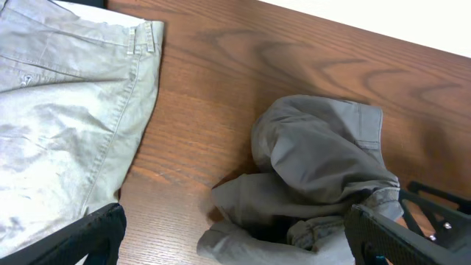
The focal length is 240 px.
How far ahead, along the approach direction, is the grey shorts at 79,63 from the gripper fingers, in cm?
around 28.6 centimeters
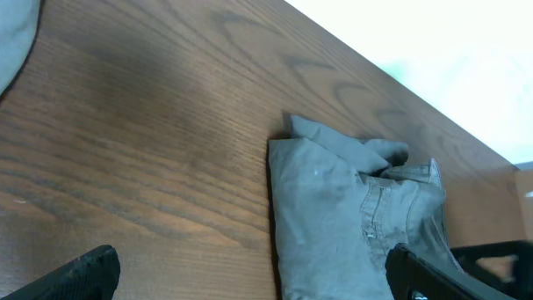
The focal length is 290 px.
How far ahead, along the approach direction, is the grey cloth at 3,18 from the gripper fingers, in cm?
around 15.4 centimeters
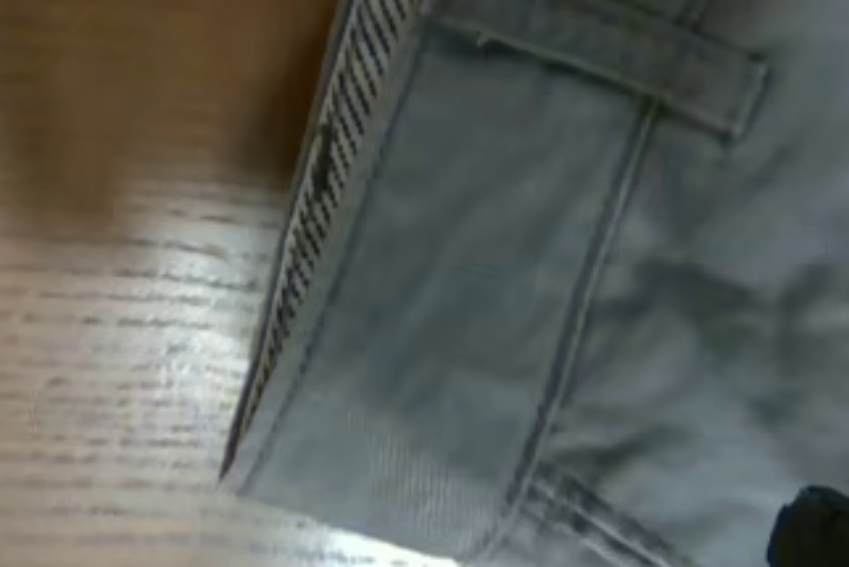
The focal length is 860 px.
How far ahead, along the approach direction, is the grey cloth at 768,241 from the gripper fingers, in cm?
around 6.2 centimeters
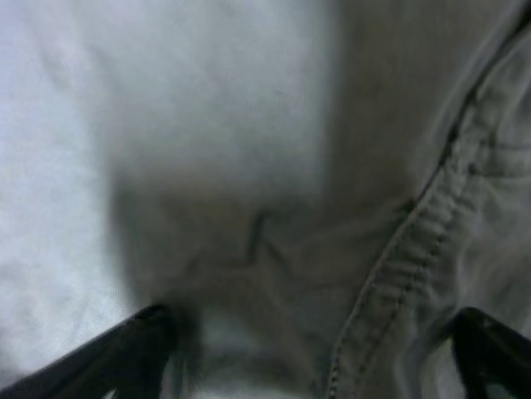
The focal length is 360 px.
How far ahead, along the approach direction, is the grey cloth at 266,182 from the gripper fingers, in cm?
around 2.3 centimeters
